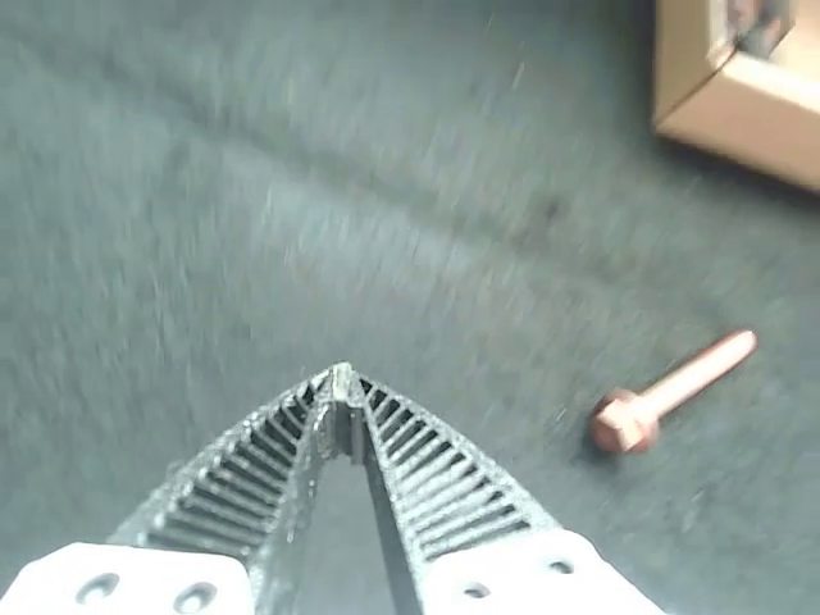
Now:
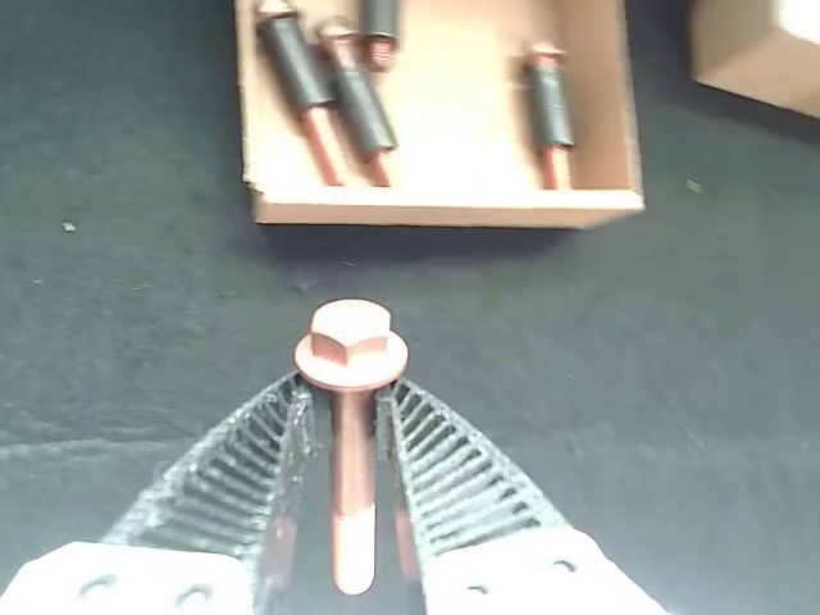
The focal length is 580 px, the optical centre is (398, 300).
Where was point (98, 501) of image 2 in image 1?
[520, 297]
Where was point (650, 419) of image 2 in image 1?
out of view
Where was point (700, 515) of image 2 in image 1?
out of view
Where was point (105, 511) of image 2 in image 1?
[525, 308]
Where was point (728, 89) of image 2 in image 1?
out of view
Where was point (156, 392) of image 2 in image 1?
[576, 224]
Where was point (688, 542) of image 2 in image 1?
out of view
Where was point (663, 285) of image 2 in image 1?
out of view
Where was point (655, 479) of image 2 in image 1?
out of view
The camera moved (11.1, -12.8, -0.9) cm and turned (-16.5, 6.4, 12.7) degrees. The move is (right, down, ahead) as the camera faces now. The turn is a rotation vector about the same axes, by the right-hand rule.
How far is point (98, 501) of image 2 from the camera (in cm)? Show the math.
Same point in image 1: (520, 297)
Lens distortion: small
With the camera's turn undone = (520, 297) rotated by (16.5, -6.4, -12.7) degrees = (435, 107)
Parallax in y = 107 − 501 = -394 px
Pixels from centre = 107 − 300 = -193 px
Depth = (focal length × move down − pixels from centre × move ahead) ÷ parallax = (580 × (-12.8) − (-193) × (-0.9)) ÷ (-394) = (-7424 − 173.7) ÷ (-394) = -7597.7 ÷ (-394) = 19.3 cm
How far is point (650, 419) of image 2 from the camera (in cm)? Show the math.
Same point in image 1: out of view, so can't triangulate
Estimated depth ≈ 27.1 cm
